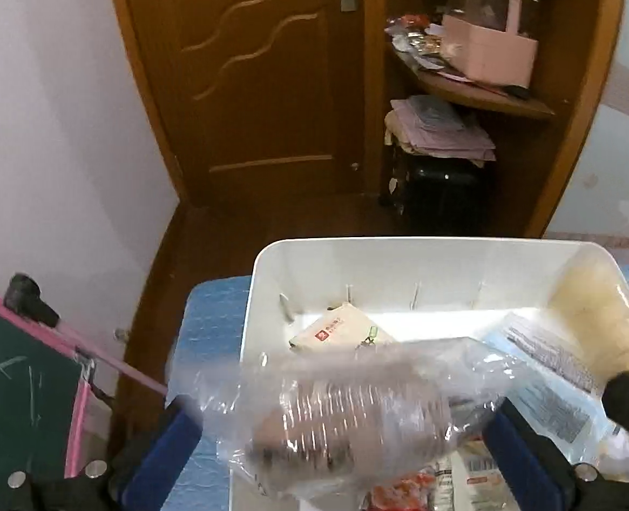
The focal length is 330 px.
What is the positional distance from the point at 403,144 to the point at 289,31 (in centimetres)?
57.2

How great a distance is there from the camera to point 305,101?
117.0 cm

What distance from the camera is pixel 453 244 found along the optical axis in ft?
0.779

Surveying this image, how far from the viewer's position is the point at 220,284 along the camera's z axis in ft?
1.109

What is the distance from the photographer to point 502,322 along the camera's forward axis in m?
0.250

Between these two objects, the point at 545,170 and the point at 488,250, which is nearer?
the point at 488,250

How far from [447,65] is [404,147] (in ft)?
0.953

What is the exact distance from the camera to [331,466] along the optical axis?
0.276 ft

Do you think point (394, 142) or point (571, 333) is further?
point (394, 142)

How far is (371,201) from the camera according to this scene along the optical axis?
1435 millimetres

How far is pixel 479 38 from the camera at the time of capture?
1.818 feet

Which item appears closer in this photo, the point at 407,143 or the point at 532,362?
the point at 532,362

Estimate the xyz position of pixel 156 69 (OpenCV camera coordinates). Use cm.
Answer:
(-60.5, -72.9, 102.5)

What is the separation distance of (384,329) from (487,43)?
68.9cm

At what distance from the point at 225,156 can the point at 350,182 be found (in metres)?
0.552

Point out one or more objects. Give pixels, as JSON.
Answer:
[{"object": "white bin", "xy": [254, 349]}, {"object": "clear cake packet", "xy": [357, 419]}]

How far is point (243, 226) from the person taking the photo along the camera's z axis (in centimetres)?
139.8

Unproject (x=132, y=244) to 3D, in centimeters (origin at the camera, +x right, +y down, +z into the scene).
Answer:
(-66.2, -5.9, 108.5)
